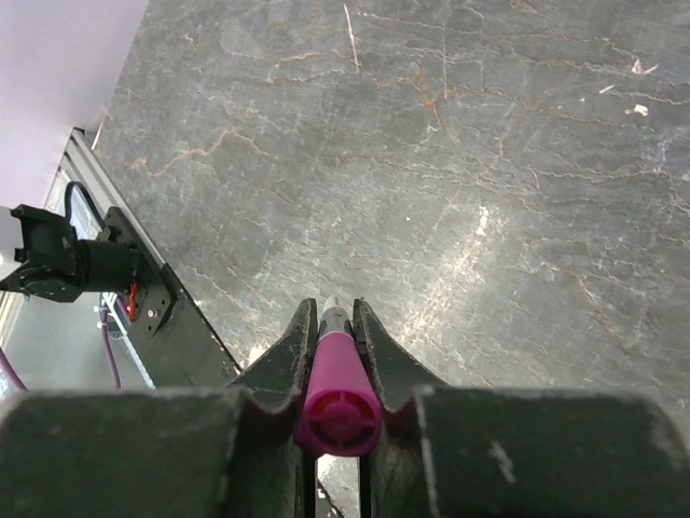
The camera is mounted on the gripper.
Next, the distance between pixel <457, 40> and pixel <513, 457>. In mm, please. Return JSON.
Answer: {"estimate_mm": 334}
what is distance of pixel <342, 89> to the camera
In mm, please. Return JSON.
Answer: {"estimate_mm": 366}
depth of pixel <513, 457>
In mm, please. Return JSON.
Answer: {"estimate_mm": 32}
